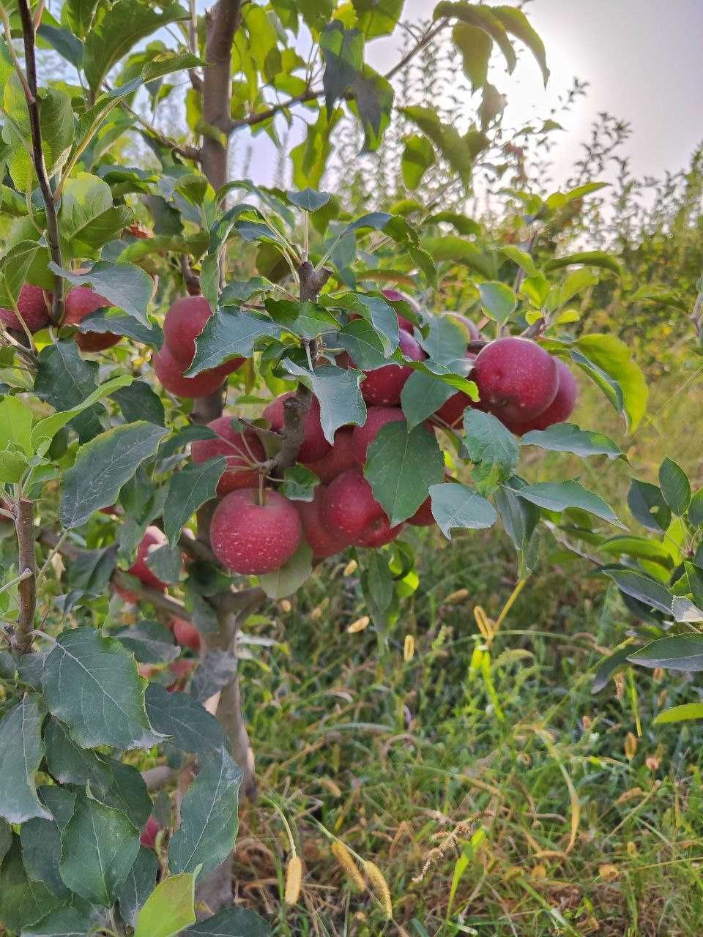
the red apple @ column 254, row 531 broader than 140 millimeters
no
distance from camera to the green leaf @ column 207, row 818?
about 684 millimeters
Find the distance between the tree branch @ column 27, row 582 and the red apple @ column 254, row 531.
about 200 millimeters
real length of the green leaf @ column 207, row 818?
about 82 millimeters
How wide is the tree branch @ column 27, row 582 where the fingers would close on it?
about 11 millimeters
